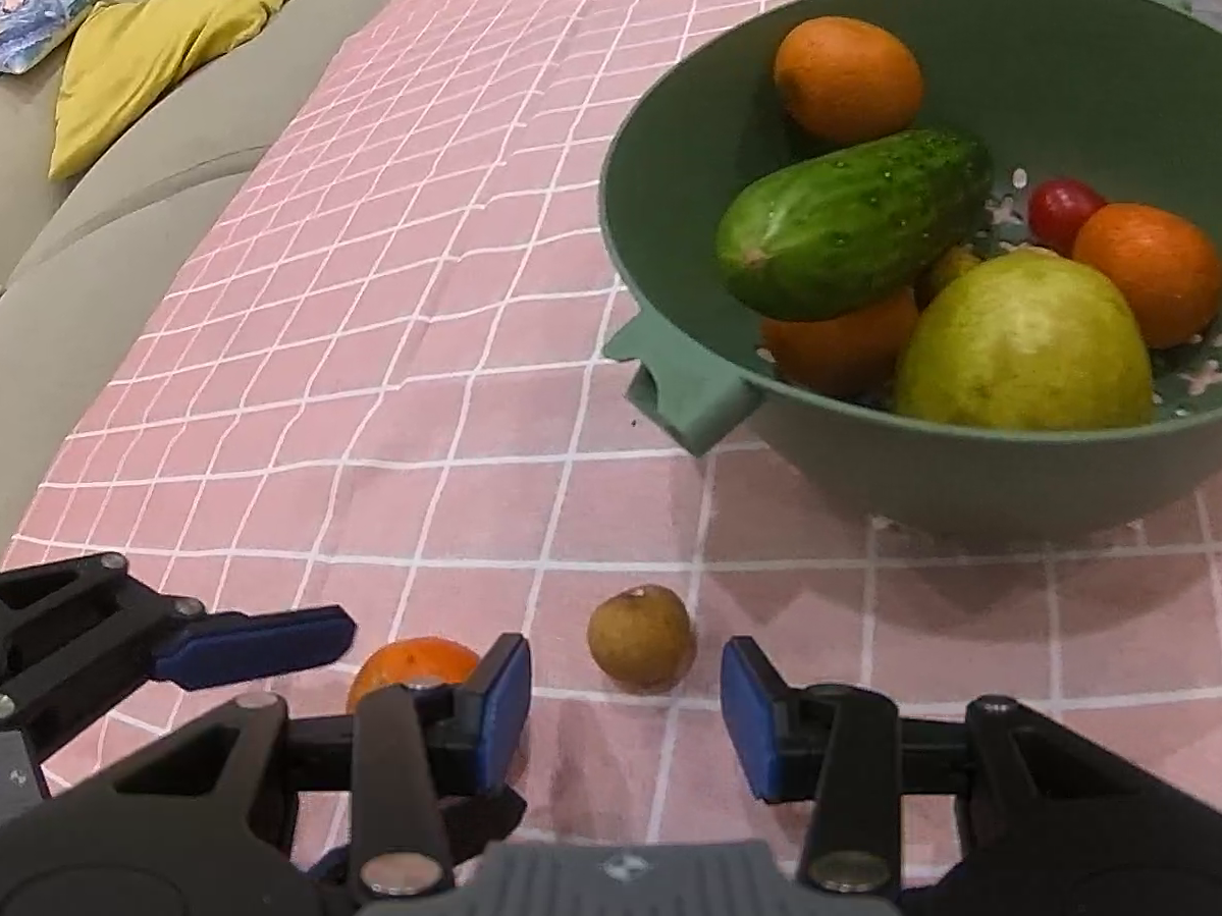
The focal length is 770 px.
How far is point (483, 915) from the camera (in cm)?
5.1
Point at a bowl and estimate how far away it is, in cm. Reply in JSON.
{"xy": [1106, 87], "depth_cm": 18.8}
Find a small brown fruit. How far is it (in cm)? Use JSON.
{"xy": [641, 639], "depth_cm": 17.8}
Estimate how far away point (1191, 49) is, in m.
0.152
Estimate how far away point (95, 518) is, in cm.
33.5
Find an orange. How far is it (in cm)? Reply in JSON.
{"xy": [845, 77], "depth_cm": 19.2}
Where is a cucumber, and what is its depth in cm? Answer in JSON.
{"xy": [840, 229], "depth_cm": 13.5}
